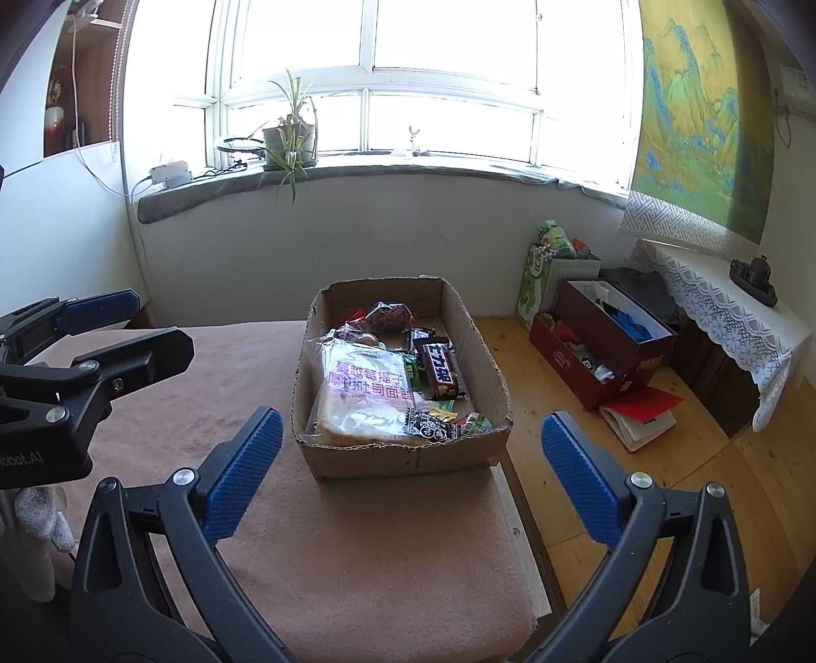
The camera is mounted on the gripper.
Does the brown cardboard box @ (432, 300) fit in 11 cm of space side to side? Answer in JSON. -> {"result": false}
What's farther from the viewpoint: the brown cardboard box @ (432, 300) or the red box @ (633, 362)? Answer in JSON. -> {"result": "red box"}
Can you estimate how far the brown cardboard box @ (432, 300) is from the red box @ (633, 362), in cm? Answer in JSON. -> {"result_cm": 47.7}
